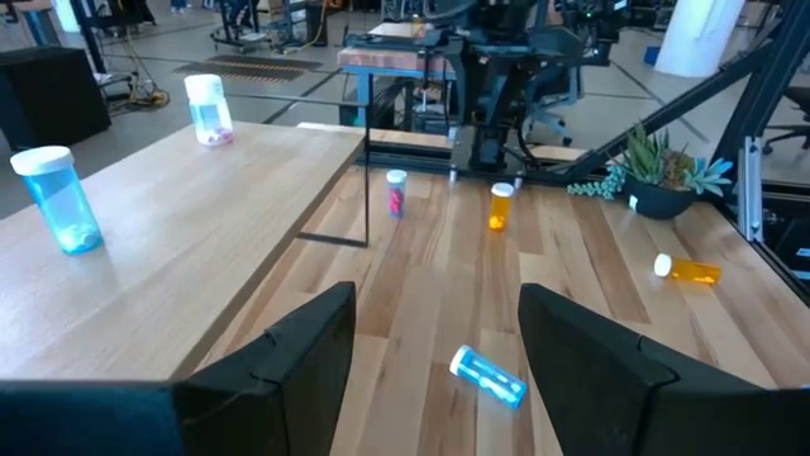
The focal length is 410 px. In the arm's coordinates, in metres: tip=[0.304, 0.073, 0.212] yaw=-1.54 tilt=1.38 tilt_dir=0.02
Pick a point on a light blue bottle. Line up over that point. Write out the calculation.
Light blue bottle: at (43, 164)
Spot straight below the gripper: below the picture
Offset right in the picture ≈ -0.212 m
Offset up in the picture ≈ 0.127 m
Picture right, in the arm's axes = (cos(yaw), sin(yaw)) = (cos(-1.54), sin(-1.54)) = (0.031, -1.000)
Picture up, in the arm's axes = (-sin(yaw), cos(yaw)) = (1.000, 0.031)
Move = offset right * picture right + offset up * picture up = -0.212 * (0.031, -1.000) + 0.127 * (1.000, 0.031) = (0.120, 0.216) m
Goal = tip + move = (0.304, 0.073) + (0.120, 0.216) = (0.424, 0.289) m
Length of the move = sqrt(0.120^2 + 0.216^2) = 0.247 m
Already lined up (within 0.02 m)? 0.247 >= 0.02, so no
